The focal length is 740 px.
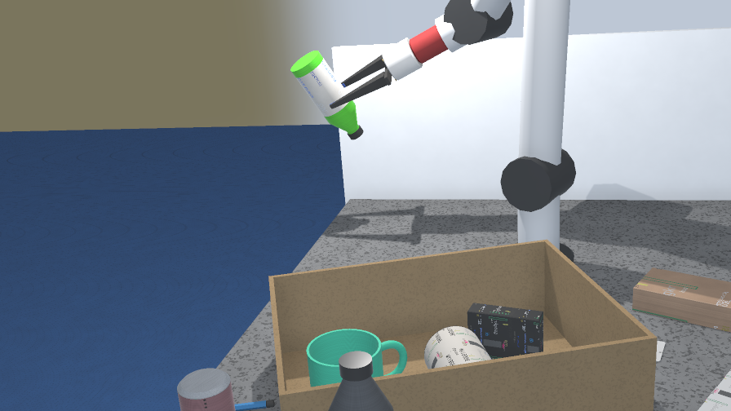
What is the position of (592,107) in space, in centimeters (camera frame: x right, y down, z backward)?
(46.3, -20.0, -150.9)

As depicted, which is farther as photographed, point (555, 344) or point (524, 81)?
point (524, 81)

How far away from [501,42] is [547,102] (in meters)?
0.424

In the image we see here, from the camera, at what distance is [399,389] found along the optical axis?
0.752 metres

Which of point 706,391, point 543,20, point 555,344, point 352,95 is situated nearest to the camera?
point 706,391

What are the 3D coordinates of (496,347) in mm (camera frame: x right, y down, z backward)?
(172, 187, -974)

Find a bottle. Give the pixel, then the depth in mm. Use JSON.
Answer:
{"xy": [326, 92], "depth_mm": 1380}

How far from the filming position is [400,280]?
3.415 feet

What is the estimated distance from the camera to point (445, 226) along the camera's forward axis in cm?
148.8

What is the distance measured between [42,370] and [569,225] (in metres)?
1.774

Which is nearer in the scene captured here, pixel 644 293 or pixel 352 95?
pixel 644 293

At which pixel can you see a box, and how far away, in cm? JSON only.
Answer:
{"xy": [507, 329], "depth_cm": 95.9}

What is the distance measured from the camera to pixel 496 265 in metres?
1.058

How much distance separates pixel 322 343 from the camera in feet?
3.035

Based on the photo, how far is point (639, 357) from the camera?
0.787m

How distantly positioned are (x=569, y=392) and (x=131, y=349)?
1966mm

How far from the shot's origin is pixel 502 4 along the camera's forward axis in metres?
1.235

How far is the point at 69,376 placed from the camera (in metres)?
2.324

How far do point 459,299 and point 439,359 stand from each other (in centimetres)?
19.3
